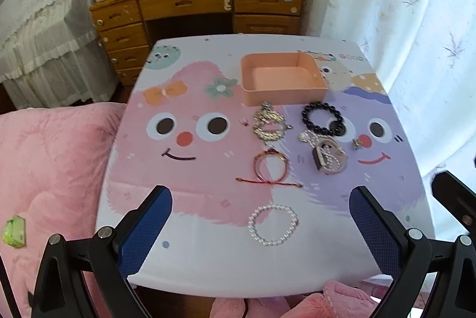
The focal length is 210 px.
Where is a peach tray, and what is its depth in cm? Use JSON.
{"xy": [275, 78], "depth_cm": 50.1}
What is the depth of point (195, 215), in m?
0.317
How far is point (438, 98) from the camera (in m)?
0.306
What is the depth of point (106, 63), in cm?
112.9
